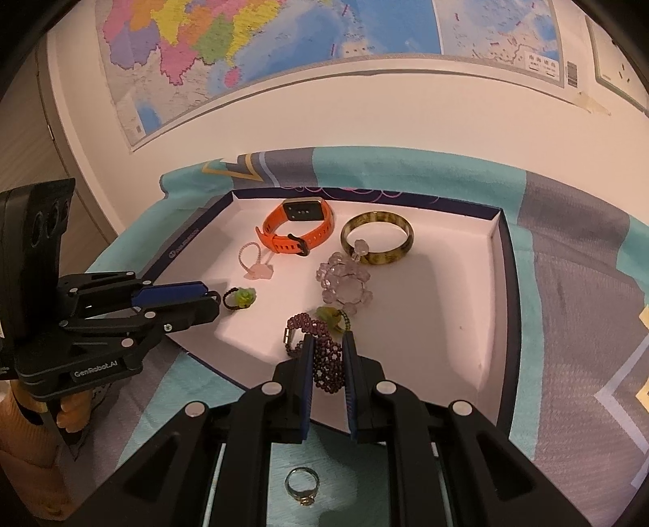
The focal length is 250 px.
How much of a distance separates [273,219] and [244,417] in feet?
0.670

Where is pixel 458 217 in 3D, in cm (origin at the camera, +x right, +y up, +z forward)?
(11.4, 5.3, 18.6)

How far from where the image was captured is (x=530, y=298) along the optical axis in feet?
0.449

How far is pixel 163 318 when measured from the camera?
122mm

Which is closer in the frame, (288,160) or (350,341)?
(350,341)

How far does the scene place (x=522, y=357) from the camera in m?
0.114

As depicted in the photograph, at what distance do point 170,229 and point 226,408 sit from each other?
0.343m

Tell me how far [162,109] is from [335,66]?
389mm

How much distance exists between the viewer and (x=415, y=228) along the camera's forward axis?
0.676ft

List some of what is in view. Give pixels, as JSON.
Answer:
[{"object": "purple beaded bracelet", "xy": [328, 360]}, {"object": "silver ring", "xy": [301, 486]}]

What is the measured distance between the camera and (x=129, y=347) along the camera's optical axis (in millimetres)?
90

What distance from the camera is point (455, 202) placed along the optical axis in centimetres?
18.0

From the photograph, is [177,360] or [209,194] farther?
[209,194]

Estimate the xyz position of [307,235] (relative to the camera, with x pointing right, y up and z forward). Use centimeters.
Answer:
(-1.5, 3.7, 20.2)

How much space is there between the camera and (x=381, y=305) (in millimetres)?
164

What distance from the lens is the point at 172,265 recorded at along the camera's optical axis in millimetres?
226

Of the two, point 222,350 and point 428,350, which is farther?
point 222,350

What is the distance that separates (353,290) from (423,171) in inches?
6.50
